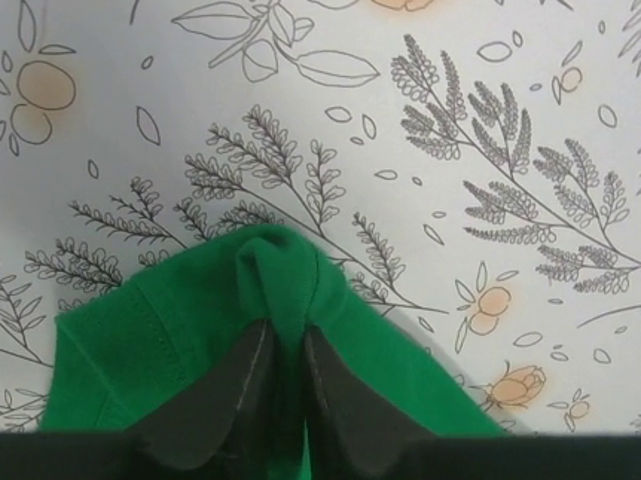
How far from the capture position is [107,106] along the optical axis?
13.7 cm

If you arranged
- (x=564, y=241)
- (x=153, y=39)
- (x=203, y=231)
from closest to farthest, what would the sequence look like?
(x=153, y=39)
(x=203, y=231)
(x=564, y=241)

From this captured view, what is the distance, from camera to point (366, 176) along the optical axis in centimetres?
15.7

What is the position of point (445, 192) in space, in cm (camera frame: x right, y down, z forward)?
(3.4, -1.3, 16.4)

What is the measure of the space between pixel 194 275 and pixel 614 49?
124 millimetres

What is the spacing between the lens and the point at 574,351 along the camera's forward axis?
0.20 m

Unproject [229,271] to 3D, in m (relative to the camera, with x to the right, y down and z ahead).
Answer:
(-0.024, 0.008, 0.153)

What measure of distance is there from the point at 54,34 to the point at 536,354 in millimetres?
169

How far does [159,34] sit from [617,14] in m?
0.11

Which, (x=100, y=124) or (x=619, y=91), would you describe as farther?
(x=619, y=91)

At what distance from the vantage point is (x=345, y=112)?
149mm

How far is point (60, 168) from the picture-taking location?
0.14 meters

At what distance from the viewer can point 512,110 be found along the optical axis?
0.16m

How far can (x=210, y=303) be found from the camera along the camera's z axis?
0.15 m

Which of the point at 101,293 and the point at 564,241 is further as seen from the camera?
the point at 564,241

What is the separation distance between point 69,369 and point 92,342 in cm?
1.7

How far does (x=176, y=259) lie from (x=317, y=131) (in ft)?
0.16

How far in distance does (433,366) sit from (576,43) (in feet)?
0.33

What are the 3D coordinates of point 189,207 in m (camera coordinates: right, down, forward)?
(-0.034, -0.008, 0.151)

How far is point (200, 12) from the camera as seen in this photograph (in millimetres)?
133

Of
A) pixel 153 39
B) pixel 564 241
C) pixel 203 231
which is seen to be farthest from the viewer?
pixel 564 241

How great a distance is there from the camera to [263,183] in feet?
0.50
